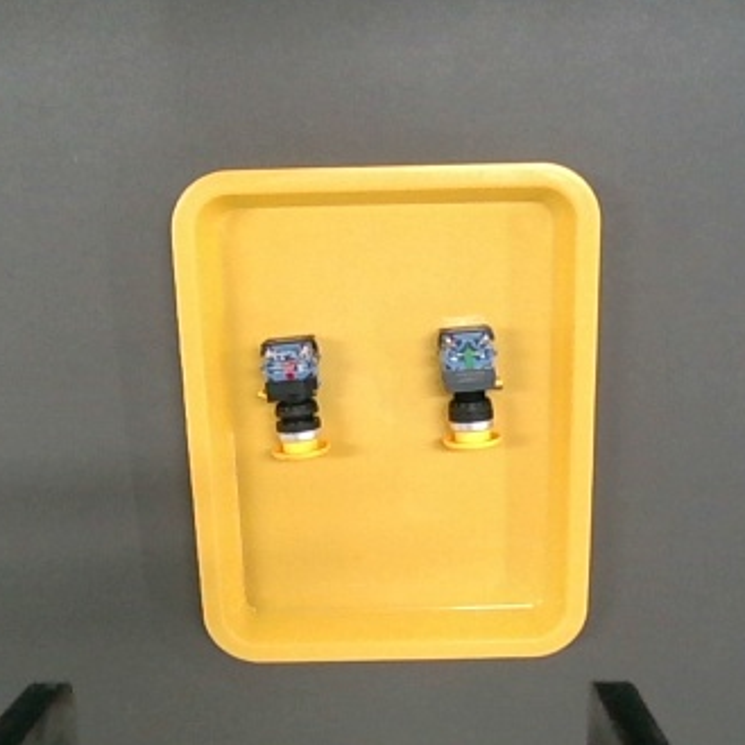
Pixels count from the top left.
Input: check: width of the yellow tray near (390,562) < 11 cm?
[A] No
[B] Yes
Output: A
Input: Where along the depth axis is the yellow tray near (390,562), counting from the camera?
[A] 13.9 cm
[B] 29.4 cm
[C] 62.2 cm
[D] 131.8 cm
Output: C
